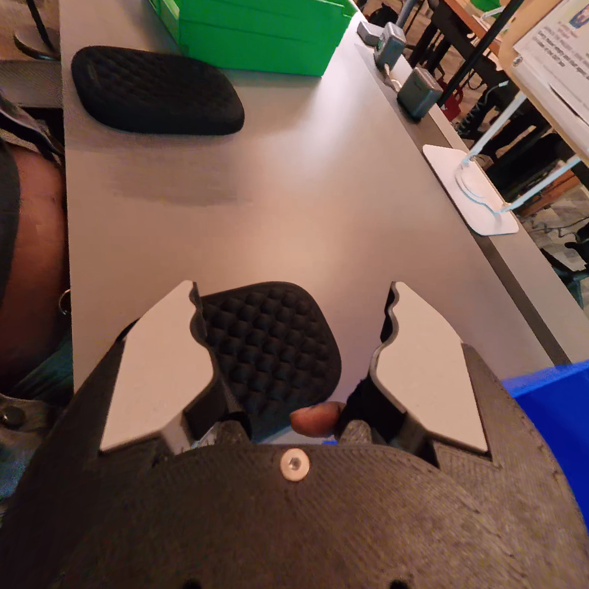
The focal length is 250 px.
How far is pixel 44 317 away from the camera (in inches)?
8.29

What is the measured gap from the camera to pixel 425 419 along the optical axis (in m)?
0.06

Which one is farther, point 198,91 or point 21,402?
point 198,91

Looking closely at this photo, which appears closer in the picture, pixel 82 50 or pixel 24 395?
pixel 24 395

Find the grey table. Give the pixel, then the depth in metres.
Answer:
[255,207], 0.298 metres

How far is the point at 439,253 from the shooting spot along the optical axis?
15.24 inches

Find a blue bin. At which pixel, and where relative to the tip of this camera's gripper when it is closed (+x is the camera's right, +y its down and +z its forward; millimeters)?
(557,414), offset (295, 143, 132)

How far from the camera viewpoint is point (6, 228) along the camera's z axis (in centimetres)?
19.3

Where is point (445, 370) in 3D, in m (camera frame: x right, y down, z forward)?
(0.046, 0.023, 0.075)

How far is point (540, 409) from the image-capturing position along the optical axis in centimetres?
29.1

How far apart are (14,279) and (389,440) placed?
0.28 metres

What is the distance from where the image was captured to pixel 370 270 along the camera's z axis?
1.054 ft

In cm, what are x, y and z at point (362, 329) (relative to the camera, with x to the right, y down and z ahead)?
(7.7, 3.9, 28.0)

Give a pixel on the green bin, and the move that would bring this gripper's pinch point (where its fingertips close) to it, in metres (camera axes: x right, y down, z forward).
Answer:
(255, 35), offset (-0.058, -0.372, 0.218)

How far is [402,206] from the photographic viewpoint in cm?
40.5

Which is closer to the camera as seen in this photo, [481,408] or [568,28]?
[481,408]

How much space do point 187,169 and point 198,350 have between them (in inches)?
10.93

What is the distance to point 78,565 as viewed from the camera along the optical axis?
0.04m

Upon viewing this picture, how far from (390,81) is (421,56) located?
2.31m

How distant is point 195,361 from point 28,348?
23.5cm
